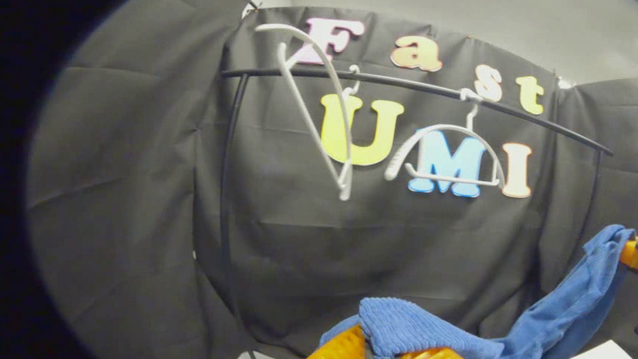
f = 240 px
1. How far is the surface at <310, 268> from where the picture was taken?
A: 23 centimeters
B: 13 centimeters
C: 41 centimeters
C
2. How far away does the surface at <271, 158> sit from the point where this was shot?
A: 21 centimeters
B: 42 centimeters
B
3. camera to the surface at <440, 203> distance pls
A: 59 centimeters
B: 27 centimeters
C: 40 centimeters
C
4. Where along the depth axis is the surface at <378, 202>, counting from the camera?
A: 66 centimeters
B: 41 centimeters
B
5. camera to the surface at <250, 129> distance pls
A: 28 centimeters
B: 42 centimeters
B
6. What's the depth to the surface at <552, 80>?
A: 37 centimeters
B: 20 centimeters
A
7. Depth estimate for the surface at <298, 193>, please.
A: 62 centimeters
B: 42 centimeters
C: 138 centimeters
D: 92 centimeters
B
